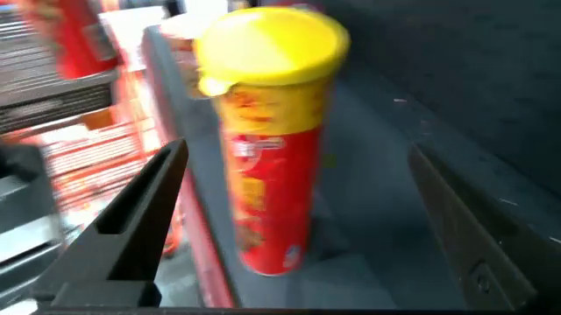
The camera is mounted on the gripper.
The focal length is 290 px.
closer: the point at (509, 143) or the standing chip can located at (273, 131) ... the standing chip can located at (273, 131)
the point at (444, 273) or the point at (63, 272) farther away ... the point at (444, 273)
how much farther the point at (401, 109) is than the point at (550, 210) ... 12.0 cm
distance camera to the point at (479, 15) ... 30.0 cm
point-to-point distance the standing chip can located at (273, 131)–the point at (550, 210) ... 32.8 cm
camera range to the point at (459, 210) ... 8.7 cm
